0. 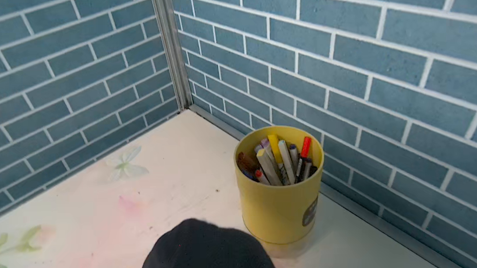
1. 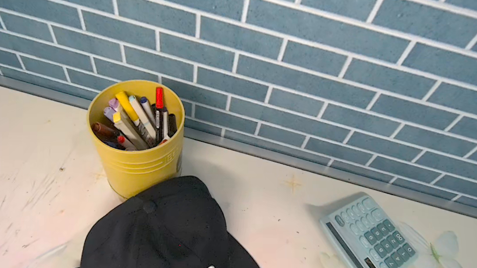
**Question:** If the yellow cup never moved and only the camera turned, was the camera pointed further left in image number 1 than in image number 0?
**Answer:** no

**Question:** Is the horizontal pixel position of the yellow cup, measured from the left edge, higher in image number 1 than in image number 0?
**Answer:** no

